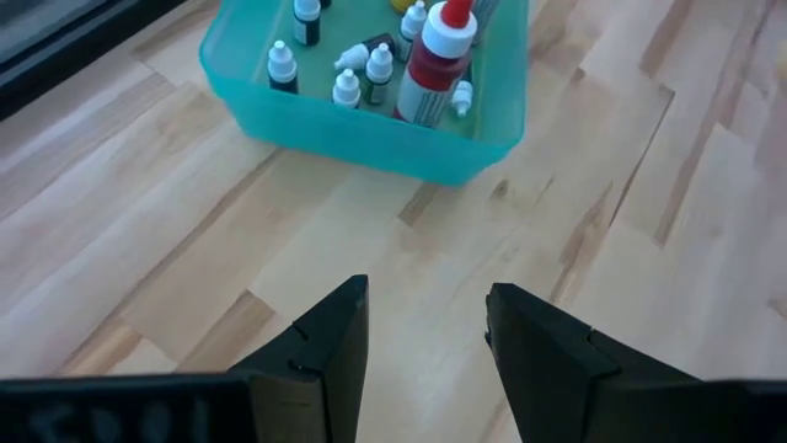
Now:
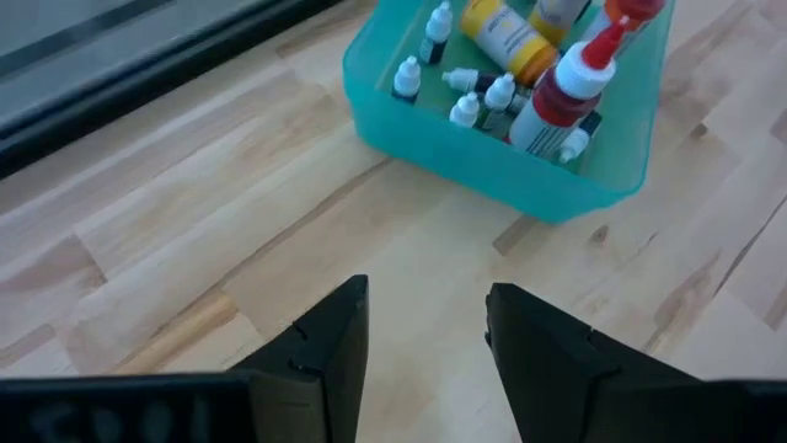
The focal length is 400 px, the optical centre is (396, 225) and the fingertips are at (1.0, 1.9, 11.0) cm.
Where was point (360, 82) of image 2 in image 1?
[229, 77]
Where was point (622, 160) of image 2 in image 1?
[505, 113]
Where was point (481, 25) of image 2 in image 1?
out of view
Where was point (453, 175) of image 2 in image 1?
[348, 156]
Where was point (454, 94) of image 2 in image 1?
[334, 72]
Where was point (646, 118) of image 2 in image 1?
[520, 69]
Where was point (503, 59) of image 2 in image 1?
[380, 29]
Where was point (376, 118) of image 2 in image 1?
[256, 111]
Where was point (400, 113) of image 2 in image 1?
[280, 102]
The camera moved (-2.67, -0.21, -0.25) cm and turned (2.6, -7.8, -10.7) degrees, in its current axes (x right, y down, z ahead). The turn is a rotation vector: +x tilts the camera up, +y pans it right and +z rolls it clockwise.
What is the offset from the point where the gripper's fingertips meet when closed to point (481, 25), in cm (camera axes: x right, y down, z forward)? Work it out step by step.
Match in image 1: out of view, so can't triangulate
Depth ≈ 30.6 cm
Right of the camera = (x - centre x) × depth / focal length = (481 - 396) × 30.6 / 400 = 6.5 cm
Down from the camera = (y - centre y) × depth / focal length = (25 - 225) × 30.6 / 400 = -15.3 cm
Offset = (right, down, depth) - fingertips = (6.5, -15.3, 30.6) - (1.0, 1.9, 11.0) = (5.5, -17.2, 19.6) cm
Between the fingers? no
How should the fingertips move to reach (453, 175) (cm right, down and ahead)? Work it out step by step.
Match in image 1: (348, 156)
Lens distortion: small
With the camera's turn undone = (348, 156) rotated by (-2.6, 7.8, 10.7) degrees = (414, 172)
Shift in x = 414 - 453 = -39 px
Pixels from centre = 414 - 396 = 18 px
Depth = (focal length × move right - pixels from centre × move ahead) / shift = (400 × (-2.67) - 18 × (-0.25)) / (-39) = (-1068 - (-4.5)) / (-39) = -1063.5 / (-39) = 27.3 cm
Right of the camera = (x - centre x) × depth / focal length = (453 - 396) × 27.3 / 400 = 3.9 cm
Down from the camera = (y - centre y) × depth / focal length = (175 - 225) × 27.3 / 400 = -3.4 cm
Offset = (right, down, depth) - fingertips = (3.9, -3.4, 27.3) - (1.0, 1.9, 11.0) = (2.9, -5.3, 16.3) cm
Between the fingers? no
